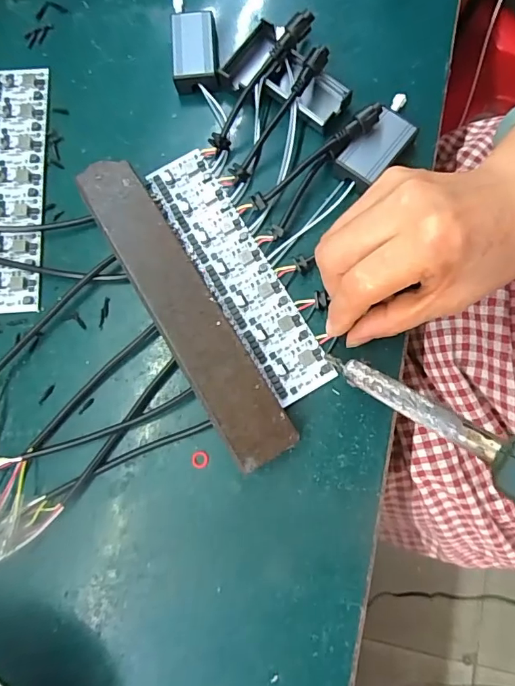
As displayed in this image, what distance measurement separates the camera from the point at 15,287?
0.292 meters

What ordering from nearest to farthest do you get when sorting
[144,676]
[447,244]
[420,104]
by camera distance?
1. [447,244]
2. [144,676]
3. [420,104]

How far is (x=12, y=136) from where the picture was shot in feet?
1.010

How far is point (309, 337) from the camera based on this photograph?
0.900 ft

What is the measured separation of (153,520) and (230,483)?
0.160ft

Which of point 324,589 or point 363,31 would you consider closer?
point 324,589

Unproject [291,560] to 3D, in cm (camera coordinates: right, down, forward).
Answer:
(1.9, 11.8, 25.8)

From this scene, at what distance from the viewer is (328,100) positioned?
11.49 inches

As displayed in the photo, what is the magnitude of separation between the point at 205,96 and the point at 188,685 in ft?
1.150

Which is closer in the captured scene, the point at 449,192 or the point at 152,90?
the point at 449,192

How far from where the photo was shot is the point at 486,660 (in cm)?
88.9

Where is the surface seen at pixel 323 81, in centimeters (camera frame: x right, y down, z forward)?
(4.4, -17.4, 29.1)

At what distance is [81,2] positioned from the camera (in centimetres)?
32.2

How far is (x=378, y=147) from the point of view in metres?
0.273

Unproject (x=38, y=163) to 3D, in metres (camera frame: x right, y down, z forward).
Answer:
(-0.145, -0.121, 0.304)

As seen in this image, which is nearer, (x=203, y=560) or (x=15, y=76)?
(x=203, y=560)

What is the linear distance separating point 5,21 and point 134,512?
353 mm

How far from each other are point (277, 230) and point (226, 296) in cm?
5.2

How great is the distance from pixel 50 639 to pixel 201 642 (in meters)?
0.081

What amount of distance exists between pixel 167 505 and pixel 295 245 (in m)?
0.173

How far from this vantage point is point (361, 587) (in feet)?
0.840

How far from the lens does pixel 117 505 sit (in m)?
0.271

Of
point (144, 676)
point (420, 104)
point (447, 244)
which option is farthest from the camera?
point (420, 104)
